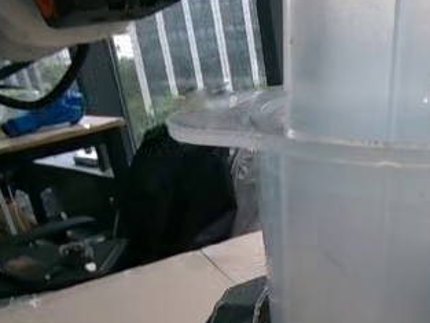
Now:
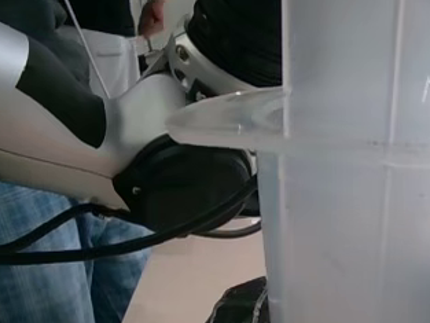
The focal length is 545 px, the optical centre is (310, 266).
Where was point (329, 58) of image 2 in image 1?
moved
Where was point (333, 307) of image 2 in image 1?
moved
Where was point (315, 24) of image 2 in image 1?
moved
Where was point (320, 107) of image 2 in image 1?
moved
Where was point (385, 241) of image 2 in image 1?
moved
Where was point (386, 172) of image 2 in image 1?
moved
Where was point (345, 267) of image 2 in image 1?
moved
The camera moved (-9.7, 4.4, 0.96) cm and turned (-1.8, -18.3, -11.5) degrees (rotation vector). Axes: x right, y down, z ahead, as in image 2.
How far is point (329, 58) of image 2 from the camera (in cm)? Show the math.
Match in image 1: it moved, so can't triangulate
Estimated depth: about 6.6 cm
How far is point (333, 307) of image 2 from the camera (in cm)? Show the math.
Match in image 1: it moved, so can't triangulate
Estimated depth: about 7.5 cm
